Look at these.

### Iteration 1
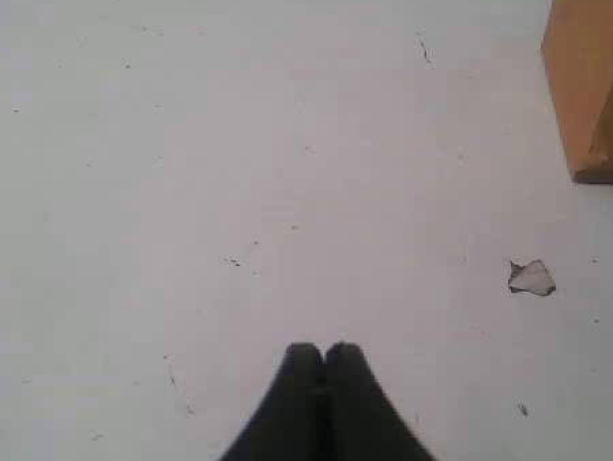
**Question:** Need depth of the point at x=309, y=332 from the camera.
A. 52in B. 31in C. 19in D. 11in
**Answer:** D.

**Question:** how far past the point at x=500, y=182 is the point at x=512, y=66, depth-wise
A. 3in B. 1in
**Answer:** A.

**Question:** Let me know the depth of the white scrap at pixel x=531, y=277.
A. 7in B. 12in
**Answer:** B.


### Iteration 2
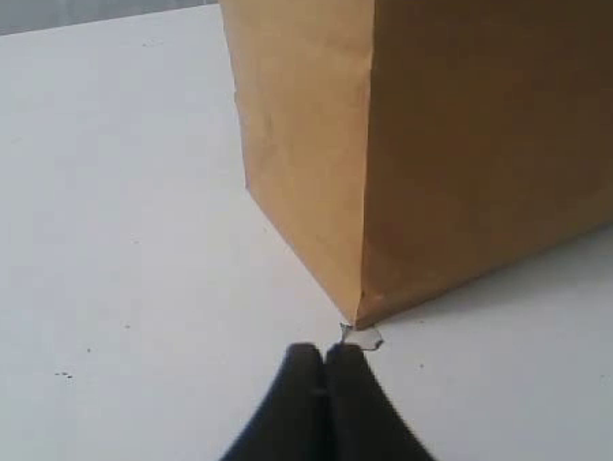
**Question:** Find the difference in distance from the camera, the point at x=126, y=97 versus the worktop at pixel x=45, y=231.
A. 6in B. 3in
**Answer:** A.

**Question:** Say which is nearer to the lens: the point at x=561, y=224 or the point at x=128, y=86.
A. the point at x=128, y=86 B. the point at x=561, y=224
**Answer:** B.


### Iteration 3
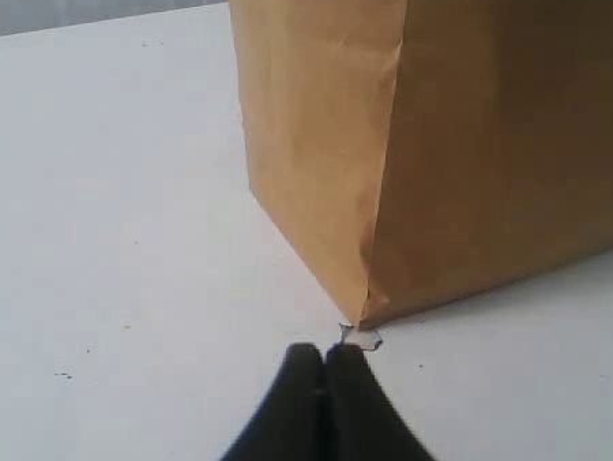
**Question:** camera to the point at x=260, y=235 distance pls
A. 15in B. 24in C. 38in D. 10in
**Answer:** A.

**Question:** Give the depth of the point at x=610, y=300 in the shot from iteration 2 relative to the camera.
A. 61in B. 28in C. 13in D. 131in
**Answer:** C.

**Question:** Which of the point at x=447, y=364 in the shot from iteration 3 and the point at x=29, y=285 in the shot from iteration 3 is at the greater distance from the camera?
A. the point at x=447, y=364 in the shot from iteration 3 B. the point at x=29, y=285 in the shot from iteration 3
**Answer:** B.


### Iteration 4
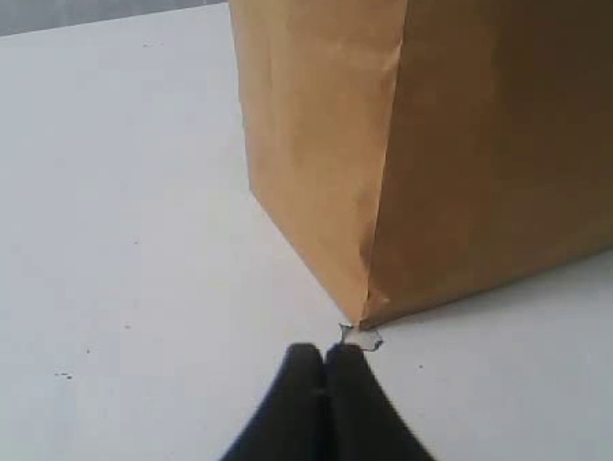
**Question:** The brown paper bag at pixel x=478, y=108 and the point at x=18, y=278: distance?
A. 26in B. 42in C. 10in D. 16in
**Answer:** C.

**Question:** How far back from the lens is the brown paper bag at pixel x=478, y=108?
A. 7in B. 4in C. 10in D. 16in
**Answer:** C.

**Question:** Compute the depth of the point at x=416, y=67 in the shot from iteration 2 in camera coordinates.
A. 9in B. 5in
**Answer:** A.

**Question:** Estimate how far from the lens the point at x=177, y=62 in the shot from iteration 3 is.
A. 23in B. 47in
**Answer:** A.

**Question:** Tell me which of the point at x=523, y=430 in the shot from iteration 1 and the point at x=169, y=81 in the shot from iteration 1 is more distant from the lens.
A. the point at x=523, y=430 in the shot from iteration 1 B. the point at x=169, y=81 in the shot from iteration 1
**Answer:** B.

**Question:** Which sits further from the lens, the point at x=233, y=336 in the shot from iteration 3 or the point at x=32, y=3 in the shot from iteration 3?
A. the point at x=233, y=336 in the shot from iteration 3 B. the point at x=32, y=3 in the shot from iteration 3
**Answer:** B.

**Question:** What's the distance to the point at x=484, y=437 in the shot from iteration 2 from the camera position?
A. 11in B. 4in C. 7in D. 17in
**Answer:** A.

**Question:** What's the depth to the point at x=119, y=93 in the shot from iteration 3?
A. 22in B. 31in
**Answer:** A.

